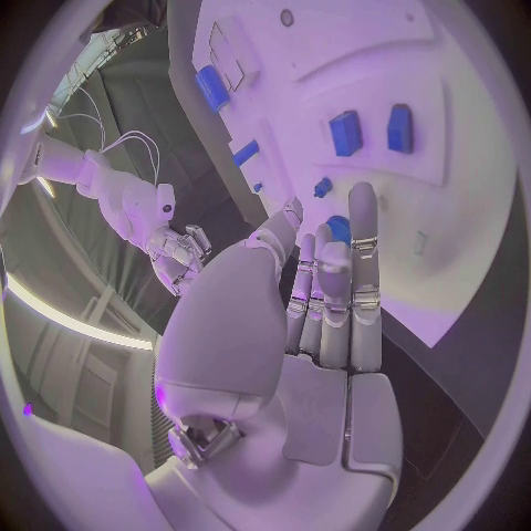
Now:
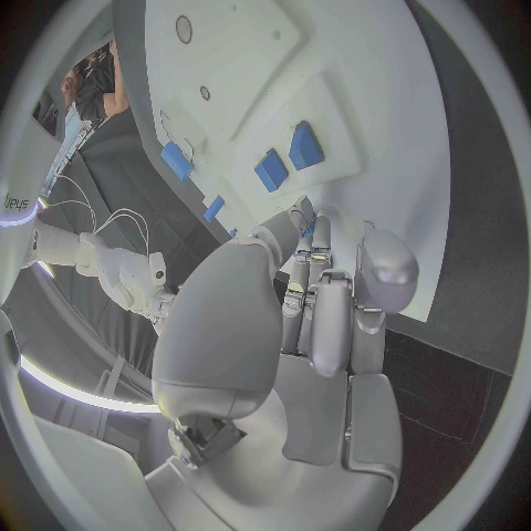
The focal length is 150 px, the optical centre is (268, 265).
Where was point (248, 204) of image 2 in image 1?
[289, 160]
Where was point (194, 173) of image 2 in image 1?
[227, 108]
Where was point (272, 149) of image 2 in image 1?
[354, 112]
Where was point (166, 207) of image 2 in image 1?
[181, 143]
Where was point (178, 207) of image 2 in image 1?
[193, 146]
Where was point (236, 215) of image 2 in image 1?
[269, 168]
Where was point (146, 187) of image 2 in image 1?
[163, 118]
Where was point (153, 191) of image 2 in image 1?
[169, 124]
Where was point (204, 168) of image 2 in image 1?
[243, 105]
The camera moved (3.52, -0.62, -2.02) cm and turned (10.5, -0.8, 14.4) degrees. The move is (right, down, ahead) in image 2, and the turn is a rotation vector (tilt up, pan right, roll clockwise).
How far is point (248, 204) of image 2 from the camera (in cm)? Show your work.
Same point in image 1: (289, 160)
Lens distortion: too large to triangulate
Depth: about 21.4 cm
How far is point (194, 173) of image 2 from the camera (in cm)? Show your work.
Same point in image 1: (227, 108)
Lens distortion: too large to triangulate
Depth: about 26.9 cm
